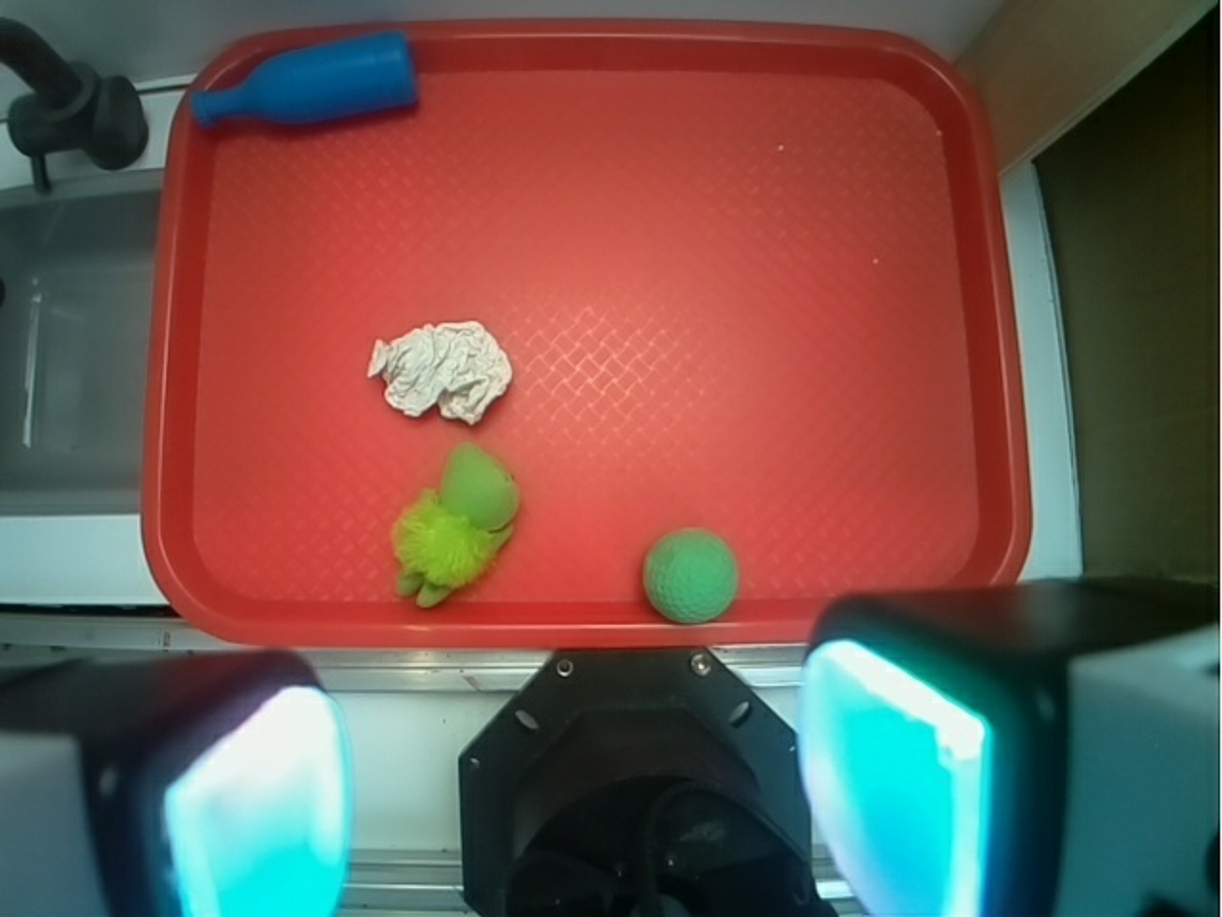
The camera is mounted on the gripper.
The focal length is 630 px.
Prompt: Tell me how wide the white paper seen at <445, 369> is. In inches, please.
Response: Maybe 1.7 inches.

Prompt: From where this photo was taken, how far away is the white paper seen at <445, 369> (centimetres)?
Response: 29.1 centimetres from the camera.

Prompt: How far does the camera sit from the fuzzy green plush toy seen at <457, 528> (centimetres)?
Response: Maybe 27.0 centimetres.

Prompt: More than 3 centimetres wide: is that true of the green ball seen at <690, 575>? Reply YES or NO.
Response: YES

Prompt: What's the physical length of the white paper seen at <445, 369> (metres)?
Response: Estimated 0.069 metres.

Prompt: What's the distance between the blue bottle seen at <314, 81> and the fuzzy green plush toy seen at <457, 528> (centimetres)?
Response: About 23.1 centimetres.

